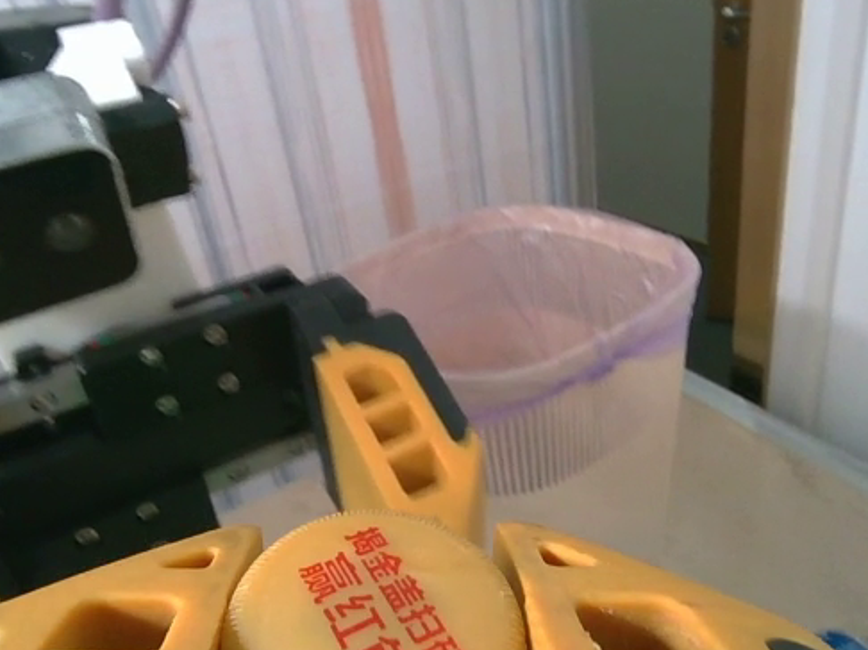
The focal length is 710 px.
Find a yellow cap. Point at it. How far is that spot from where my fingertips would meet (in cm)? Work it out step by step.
Where the fingertips would meet: pixel (379, 558), depth ≈ 9.4 cm
Yellow cap: pixel (375, 625), depth ≈ 6.7 cm
Ahead = object depth - fingertip depth = 6.7 - 9.4 = -2.7 cm
Right of the fingertips ≈ -0.1 cm
Down from the fingertips ≈ -0.3 cm
Straight-line distance = sqrt(ahead^2 + right^2 + down^2) = sqrt((-2.7)^2 + (-0.1)^2 + (-0.3)^2) = 2.7 cm
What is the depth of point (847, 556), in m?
0.606
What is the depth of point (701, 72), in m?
2.346
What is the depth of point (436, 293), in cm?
66.2
